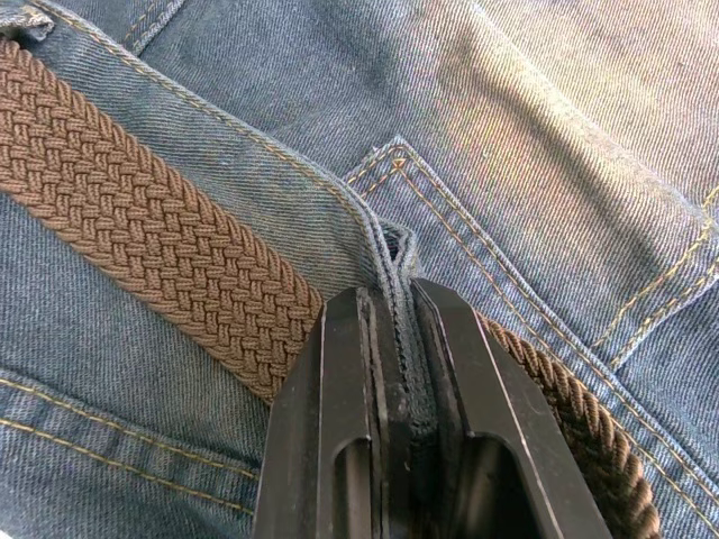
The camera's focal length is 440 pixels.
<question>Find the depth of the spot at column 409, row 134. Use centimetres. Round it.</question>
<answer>13cm</answer>
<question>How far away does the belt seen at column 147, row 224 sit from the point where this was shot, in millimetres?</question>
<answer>101mm</answer>
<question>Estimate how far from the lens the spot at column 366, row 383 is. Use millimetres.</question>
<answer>63mm</answer>
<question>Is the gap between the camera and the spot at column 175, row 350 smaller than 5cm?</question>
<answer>no</answer>
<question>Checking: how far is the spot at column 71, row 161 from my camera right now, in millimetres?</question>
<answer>105mm</answer>
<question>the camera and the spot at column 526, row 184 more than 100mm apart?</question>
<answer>yes</answer>
